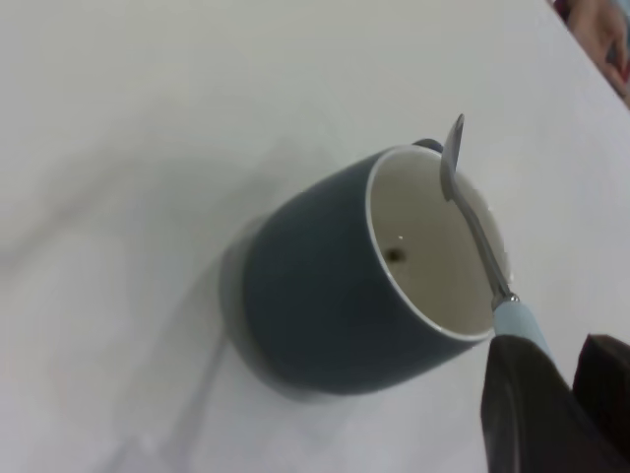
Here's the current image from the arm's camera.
How far back from the lens is the spot at 248,424, in mm? Format: JSON

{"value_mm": 257}

depth from camera for the spot at 262,454
[mm] Format: JSON

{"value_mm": 256}

What depth would a depth sensor at the camera report for the spot at 517,408, in mm? Format: JSON

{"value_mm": 97}

How far apart, point to point, are the spot at 517,408 and the spot at 262,454, in mm? Format: JSON

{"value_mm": 180}

